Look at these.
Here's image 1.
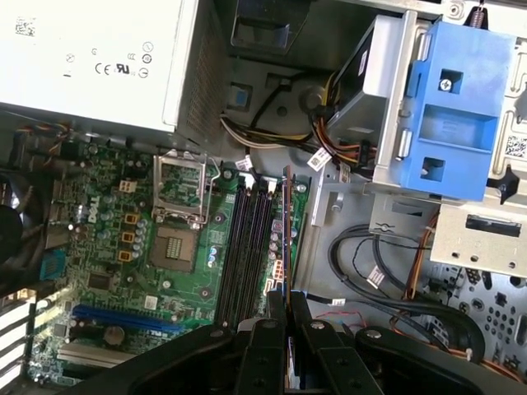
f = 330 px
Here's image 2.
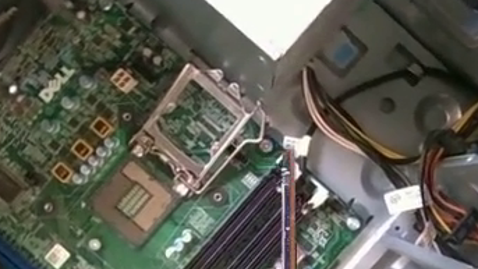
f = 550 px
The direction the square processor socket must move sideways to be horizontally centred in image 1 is right.
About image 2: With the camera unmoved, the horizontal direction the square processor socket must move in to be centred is right.
